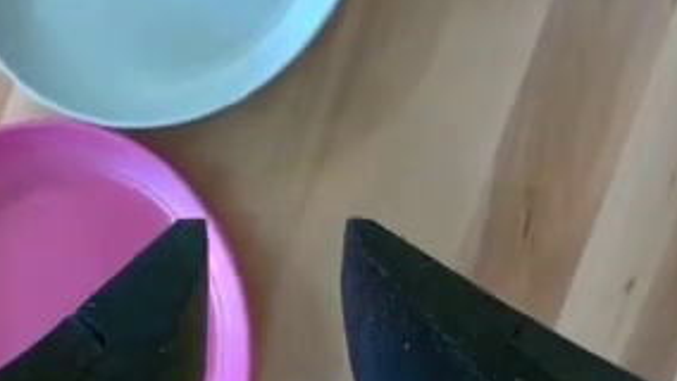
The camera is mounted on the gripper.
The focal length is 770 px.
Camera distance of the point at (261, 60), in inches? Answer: 12.9 inches
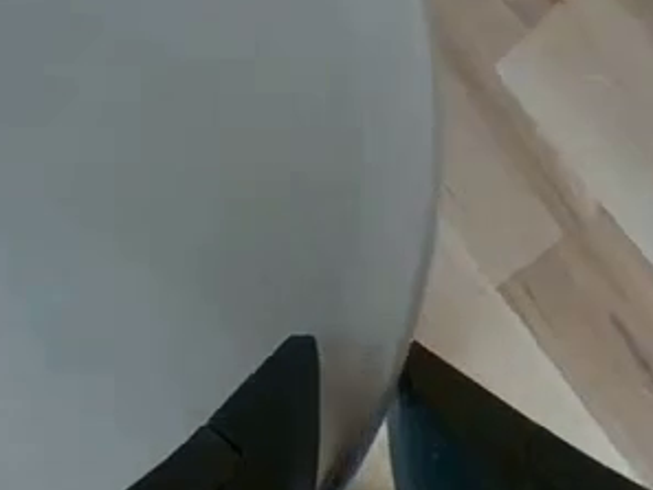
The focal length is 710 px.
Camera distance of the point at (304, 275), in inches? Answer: 4.3 inches
